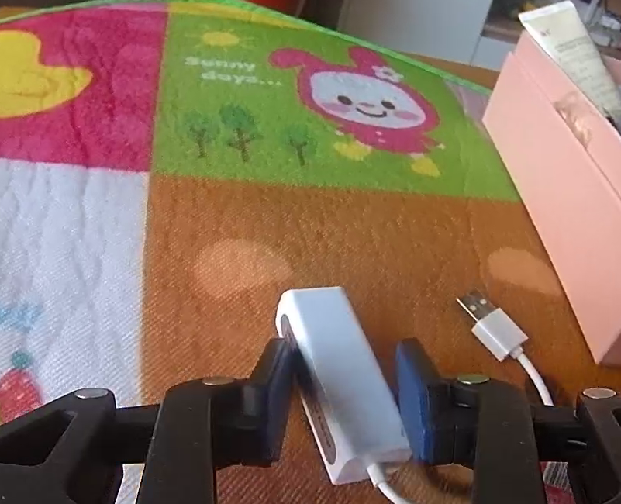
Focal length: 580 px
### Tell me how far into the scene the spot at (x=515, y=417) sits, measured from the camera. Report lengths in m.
0.088 m

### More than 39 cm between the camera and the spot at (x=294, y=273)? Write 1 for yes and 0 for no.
0

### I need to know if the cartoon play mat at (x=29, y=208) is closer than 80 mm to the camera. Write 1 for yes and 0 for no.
0

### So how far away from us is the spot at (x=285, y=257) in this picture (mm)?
217 mm

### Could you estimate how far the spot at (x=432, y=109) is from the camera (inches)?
13.9 in

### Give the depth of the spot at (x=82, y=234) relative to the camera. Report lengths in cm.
20.0 cm

